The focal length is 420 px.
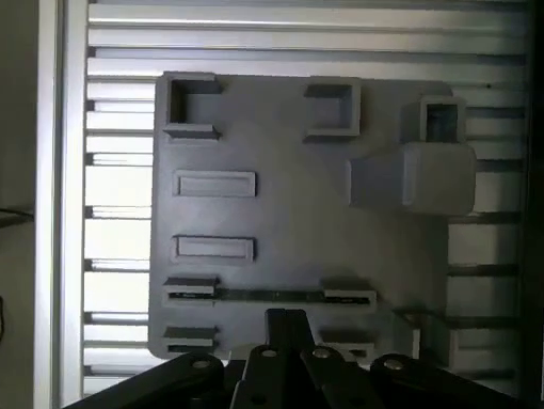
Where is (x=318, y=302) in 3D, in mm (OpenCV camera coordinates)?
(31, 66, 288)

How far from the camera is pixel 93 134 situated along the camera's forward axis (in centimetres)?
30.7

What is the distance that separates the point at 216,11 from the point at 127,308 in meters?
0.23

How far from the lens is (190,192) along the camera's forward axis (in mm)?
295

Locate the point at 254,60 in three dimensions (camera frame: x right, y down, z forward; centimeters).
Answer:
(-1.3, -10.8, 31.0)

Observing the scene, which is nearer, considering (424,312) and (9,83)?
(424,312)

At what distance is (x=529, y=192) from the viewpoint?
1.000 ft

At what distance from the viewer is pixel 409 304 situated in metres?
0.31

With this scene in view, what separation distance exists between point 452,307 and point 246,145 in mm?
196

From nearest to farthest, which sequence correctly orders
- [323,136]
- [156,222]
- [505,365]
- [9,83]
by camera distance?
[323,136]
[156,222]
[505,365]
[9,83]

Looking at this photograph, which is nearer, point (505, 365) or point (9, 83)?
point (505, 365)

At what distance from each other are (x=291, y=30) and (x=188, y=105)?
0.314ft

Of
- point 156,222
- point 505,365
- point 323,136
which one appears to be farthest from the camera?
point 505,365

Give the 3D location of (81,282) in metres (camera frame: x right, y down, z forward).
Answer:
(-0.143, 0.058, 0.310)

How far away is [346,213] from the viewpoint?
308 mm

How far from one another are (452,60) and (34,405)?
409 millimetres

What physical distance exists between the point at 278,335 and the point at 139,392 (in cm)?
4.7

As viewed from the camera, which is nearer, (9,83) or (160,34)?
(160,34)

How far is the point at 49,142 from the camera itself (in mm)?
304

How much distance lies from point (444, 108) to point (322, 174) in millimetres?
92

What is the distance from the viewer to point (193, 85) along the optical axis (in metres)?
0.28

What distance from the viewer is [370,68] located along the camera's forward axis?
312mm

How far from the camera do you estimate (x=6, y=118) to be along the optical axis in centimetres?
108.6
